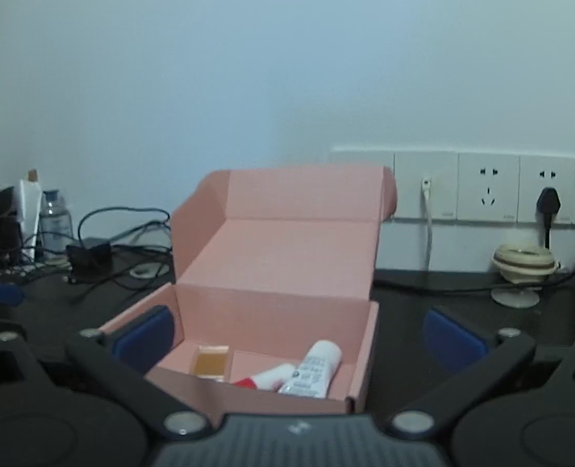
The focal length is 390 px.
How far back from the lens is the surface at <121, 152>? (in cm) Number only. 63.9
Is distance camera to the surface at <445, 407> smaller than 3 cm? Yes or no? no
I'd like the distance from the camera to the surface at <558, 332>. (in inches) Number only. 11.6
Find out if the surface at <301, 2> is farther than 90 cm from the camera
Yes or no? no
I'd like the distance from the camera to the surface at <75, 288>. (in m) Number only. 0.469
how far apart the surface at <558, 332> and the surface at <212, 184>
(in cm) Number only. 38.1
